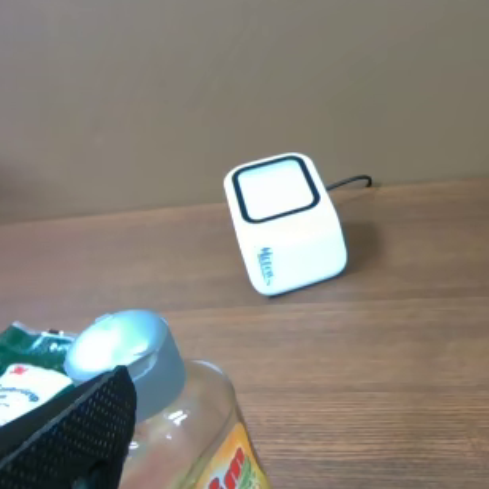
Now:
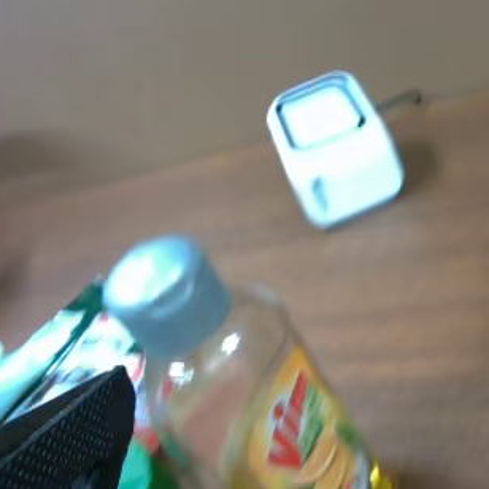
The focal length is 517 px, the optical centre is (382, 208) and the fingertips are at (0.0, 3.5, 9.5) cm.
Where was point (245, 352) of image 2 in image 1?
[192, 425]
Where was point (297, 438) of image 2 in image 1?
out of view
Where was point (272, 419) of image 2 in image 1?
out of view
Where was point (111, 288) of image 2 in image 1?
[76, 353]
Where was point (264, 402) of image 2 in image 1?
[203, 475]
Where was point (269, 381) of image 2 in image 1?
[210, 455]
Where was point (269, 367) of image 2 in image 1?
[212, 441]
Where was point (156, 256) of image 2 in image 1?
[124, 327]
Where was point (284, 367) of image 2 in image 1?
[226, 442]
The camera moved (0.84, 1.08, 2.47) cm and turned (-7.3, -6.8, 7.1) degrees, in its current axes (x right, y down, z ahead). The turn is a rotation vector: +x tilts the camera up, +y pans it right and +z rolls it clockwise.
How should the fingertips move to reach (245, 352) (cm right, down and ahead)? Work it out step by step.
Match in image 1: (192, 425)
Lens distortion: small
With the camera's turn undone = (192, 425) rotated by (7.3, 6.8, -7.1) degrees = (288, 362)
Shift in x = 288 - 245 = 43 px
Pixels from centre = 288 - 382 = -94 px
Depth = (focal length × move right - pixels from centre × move ahead) / shift = (517 × 0.84 - (-94) × 2.47) / 43 = (434.28 - (-232.18)) / 43 = 666.46 / 43 = 15.5 cm
Right of the camera = (x - centre x) × depth / focal length = (245 - 382) × 15.5 / 517 = -4.1 cm
Down from the camera = (y - centre y) × depth / focal length = (352 - 208) × 15.5 / 517 = 4.3 cm
Offset = (right, down, depth) - fingertips = (-4.1, 4.3, 15.5) - (0.0, 3.5, 9.5) = (-4.1, 0.8, 6.0) cm
Between the fingers? no
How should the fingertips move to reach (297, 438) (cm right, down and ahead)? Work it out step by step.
Match in image 1: out of view, so can't triangulate
Depth ≈ 17.5 cm
Right of the camera = (x - centre x) × depth / focal length = (297 - 382) × 17.5 / 517 = -2.9 cm
Down from the camera = (y - centre y) × depth / focal length = (438 - 208) × 17.5 / 517 = 7.8 cm
Offset = (right, down, depth) - fingertips = (-2.9, 7.8, 17.5) - (0.0, 3.5, 9.5) = (-2.9, 4.3, 8.0) cm
Between the fingers? no
